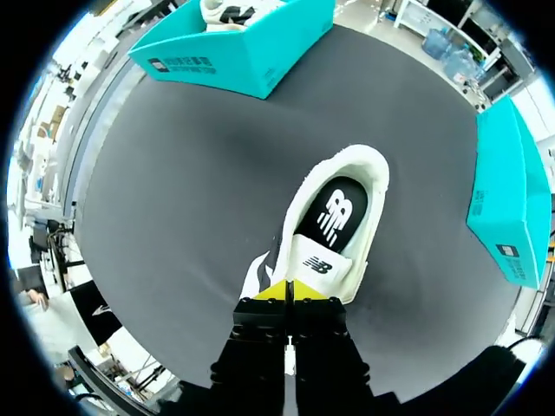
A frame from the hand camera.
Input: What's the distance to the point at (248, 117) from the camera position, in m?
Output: Maybe 0.252 metres.
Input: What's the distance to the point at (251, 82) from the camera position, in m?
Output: Maybe 0.214 metres.
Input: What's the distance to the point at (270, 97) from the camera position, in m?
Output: Maybe 0.251 metres.
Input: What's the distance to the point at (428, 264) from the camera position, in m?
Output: Maybe 0.222 metres.
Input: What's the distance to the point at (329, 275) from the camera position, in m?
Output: Maybe 0.138 metres.
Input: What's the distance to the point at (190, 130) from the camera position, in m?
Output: Maybe 0.260 metres.
